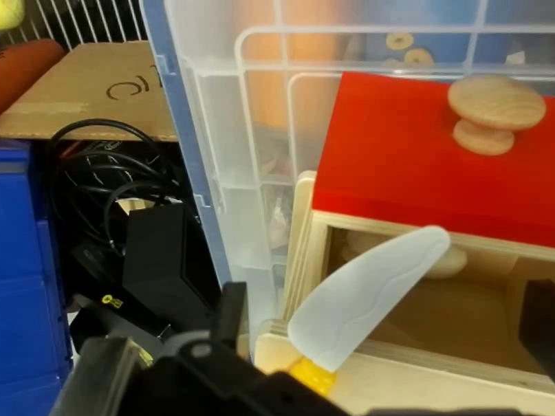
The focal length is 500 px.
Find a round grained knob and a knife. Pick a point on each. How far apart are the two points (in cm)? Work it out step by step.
Round grained knob: at (494, 103), depth ≈ 16.9 cm
Knife: at (366, 296), depth ≈ 16.8 cm
Gap across the image ≈ 7.8 cm
Depth gap = 16.9 − 16.8 = 0.1 cm
Total distance = √(gap across the image² + depth gap²) = √(7.8² + 0.1²) = 7.8 cm
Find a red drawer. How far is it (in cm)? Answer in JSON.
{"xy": [422, 172], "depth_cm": 17.3}
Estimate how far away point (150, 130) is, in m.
0.47
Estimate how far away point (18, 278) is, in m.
0.46
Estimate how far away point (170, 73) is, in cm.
25.3
